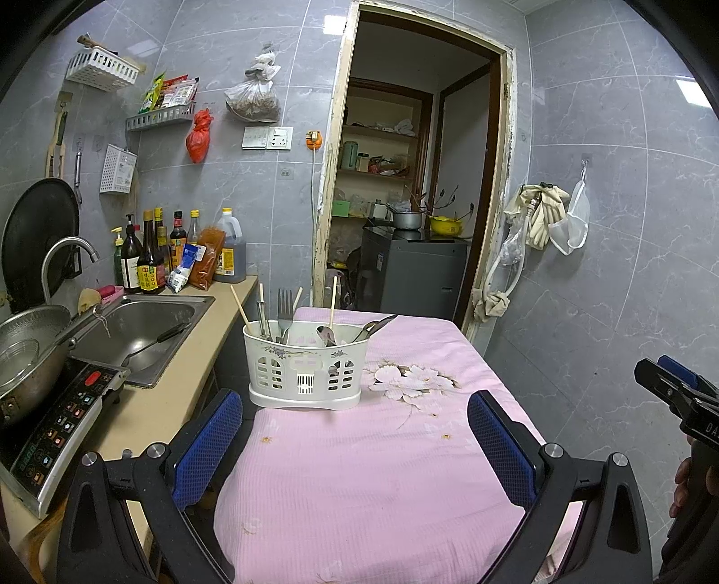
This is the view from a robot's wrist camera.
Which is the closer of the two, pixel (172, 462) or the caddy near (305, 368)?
pixel (172, 462)
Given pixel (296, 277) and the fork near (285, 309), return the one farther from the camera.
pixel (296, 277)
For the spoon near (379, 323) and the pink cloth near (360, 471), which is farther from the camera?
spoon
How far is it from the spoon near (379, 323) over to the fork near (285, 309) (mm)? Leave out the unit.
141
